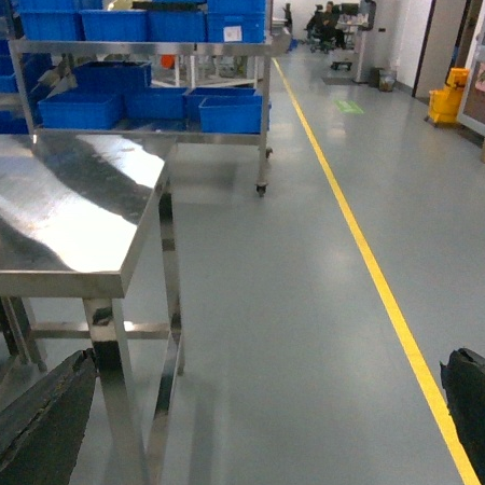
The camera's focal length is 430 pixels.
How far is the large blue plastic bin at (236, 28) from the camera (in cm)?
239.6
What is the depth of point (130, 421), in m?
0.662
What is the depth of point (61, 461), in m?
0.084
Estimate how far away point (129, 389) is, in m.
0.630
